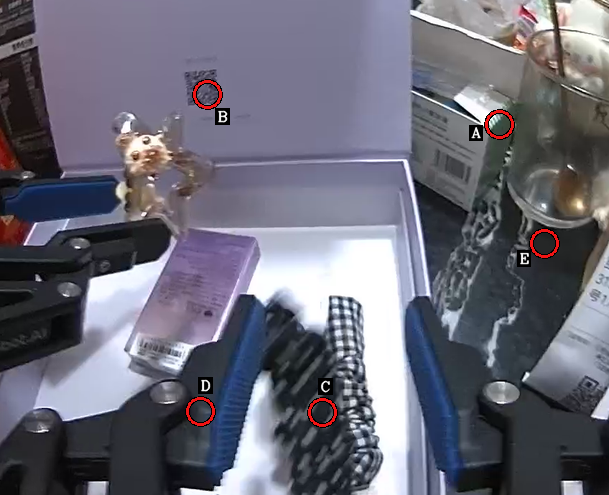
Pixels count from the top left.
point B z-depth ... 22.4 centimetres
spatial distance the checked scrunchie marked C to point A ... 18.4 centimetres
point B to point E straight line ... 22.5 centimetres
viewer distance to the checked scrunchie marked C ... 18.5 centimetres
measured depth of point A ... 23.2 centimetres
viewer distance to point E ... 25.5 centimetres
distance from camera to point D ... 7.8 centimetres
